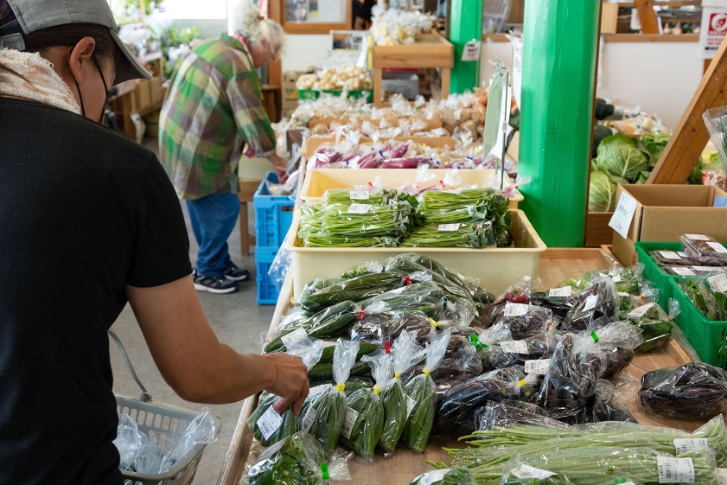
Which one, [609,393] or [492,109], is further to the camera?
[492,109]

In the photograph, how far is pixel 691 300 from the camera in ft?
6.62

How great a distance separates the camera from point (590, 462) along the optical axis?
132 cm

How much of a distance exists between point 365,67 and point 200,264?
235 centimetres

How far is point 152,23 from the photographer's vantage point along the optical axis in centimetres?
1078

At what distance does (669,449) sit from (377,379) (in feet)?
2.03

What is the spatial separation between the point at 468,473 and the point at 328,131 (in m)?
3.66

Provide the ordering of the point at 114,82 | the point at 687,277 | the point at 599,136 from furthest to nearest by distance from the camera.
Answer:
1. the point at 599,136
2. the point at 687,277
3. the point at 114,82

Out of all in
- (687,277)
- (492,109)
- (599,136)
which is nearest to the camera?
(687,277)

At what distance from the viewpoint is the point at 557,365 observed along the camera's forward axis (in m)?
1.65

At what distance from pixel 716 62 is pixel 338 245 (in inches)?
66.2

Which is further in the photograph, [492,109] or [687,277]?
[492,109]

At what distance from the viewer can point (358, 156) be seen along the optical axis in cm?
368

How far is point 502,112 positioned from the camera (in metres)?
2.68

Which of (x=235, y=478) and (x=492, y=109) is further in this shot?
(x=492, y=109)

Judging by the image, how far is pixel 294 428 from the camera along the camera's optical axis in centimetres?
153

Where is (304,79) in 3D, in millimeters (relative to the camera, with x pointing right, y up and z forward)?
(-528, 1458, 6504)

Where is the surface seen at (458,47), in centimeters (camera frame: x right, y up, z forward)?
(80, 163, 608)

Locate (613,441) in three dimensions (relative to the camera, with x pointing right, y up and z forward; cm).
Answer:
(48, -38, 139)

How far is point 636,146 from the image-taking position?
404 centimetres

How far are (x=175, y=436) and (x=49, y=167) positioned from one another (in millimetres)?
886

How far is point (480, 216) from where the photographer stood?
7.91ft

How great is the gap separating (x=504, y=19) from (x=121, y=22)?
4.78 metres
